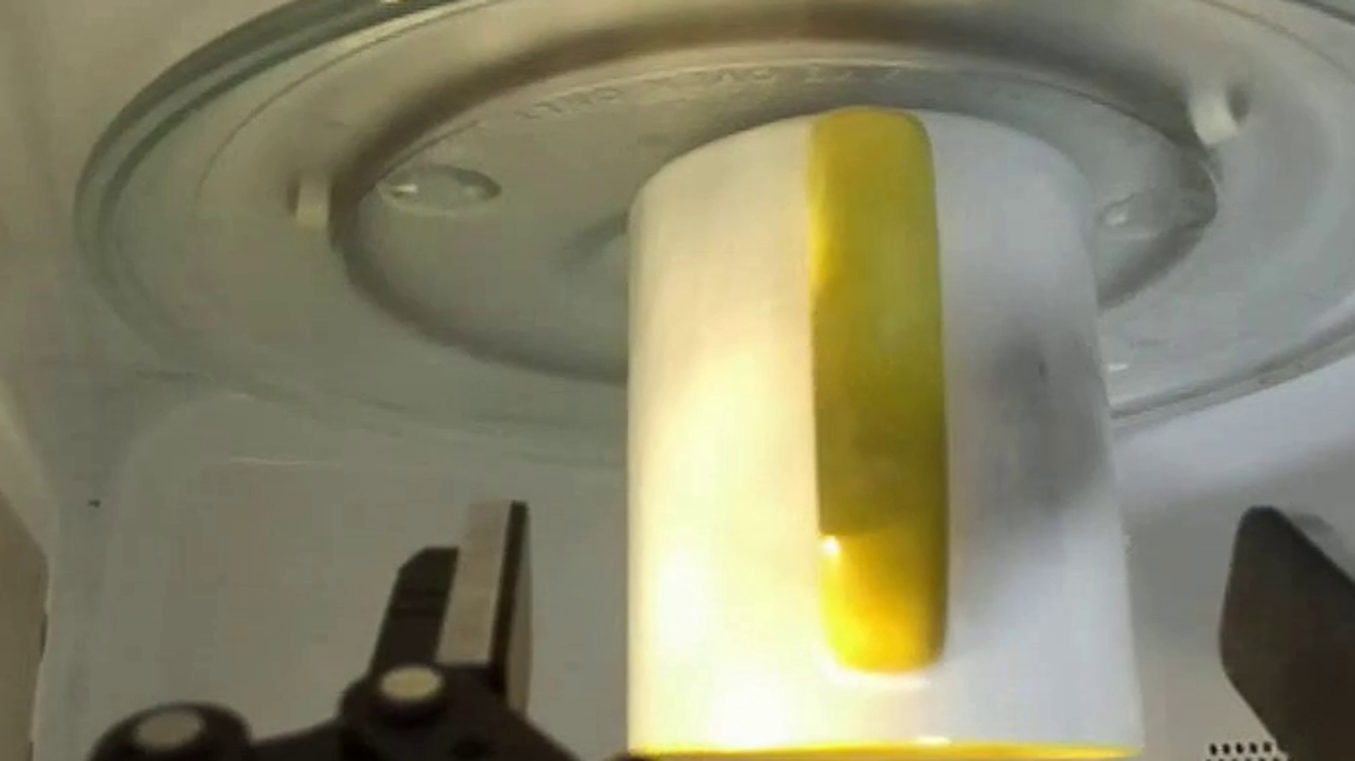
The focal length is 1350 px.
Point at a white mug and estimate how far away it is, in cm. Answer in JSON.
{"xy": [717, 473], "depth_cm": 21.1}
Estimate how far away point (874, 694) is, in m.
0.195
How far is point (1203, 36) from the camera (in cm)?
19.8
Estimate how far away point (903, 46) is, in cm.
20.1
